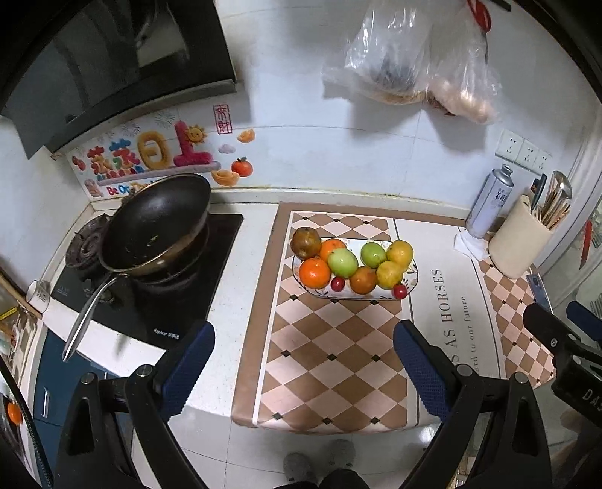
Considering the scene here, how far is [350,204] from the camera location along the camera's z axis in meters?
0.638

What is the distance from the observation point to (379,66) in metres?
0.257

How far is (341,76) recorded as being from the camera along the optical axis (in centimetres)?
34.7

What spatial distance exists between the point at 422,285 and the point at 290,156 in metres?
0.451

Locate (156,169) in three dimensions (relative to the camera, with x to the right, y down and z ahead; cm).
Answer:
(-46.3, -27.3, 58.9)

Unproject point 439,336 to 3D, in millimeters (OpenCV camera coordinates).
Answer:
(283, 169, 394)

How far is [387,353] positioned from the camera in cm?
38.3

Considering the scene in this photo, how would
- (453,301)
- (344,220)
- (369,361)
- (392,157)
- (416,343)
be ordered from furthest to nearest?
(344,220) > (392,157) > (453,301) > (369,361) > (416,343)

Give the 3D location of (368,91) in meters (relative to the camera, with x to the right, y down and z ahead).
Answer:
(0.132, -0.326, 0.360)

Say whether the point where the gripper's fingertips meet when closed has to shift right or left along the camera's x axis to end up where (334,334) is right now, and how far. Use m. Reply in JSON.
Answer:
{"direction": "right", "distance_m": 0.061}

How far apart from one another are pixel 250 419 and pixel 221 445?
34.34 inches

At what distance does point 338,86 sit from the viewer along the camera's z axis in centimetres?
39.2

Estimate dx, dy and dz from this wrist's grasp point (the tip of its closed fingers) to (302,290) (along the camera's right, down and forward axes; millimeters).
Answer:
(1, 38, 347)

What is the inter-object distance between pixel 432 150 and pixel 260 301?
0.552 m

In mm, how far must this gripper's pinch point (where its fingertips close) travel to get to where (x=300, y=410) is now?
299

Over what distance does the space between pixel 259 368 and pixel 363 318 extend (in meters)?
0.222

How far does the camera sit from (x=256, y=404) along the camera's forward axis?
0.331 m

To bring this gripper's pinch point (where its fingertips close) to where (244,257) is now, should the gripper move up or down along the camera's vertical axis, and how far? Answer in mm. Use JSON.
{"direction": "up", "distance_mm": 29}

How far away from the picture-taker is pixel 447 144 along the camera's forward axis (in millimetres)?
450

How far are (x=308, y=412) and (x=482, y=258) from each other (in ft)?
1.935

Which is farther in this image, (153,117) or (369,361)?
(153,117)

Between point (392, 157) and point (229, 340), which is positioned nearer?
point (229, 340)

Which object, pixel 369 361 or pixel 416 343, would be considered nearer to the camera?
pixel 416 343

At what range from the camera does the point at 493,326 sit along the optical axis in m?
0.388

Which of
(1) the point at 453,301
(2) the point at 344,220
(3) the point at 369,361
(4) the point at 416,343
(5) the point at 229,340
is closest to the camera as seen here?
(4) the point at 416,343

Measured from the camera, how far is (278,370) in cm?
37.2

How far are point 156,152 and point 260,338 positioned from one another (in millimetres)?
602
